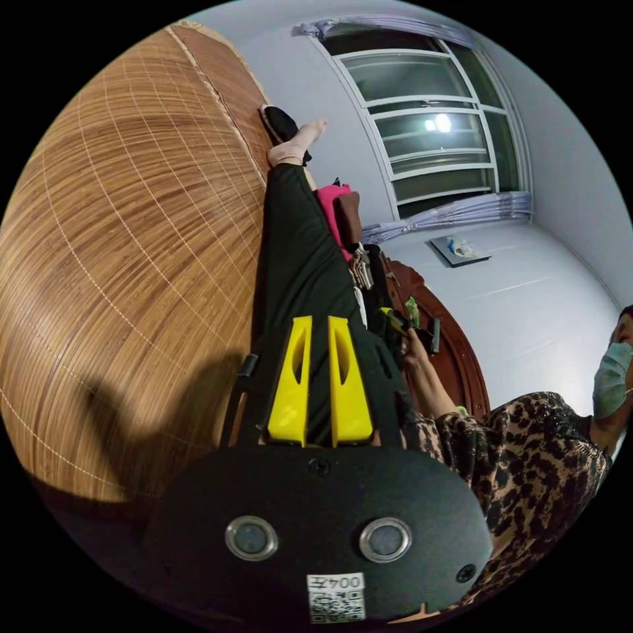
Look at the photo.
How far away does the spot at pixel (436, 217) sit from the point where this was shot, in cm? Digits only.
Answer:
204.5
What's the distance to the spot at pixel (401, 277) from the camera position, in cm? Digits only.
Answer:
185.5
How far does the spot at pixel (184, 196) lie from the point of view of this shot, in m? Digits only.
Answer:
0.263
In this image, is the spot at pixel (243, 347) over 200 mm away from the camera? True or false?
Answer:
true
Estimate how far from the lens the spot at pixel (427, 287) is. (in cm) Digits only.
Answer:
184.1
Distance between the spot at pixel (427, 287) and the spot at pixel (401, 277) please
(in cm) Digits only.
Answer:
32.6
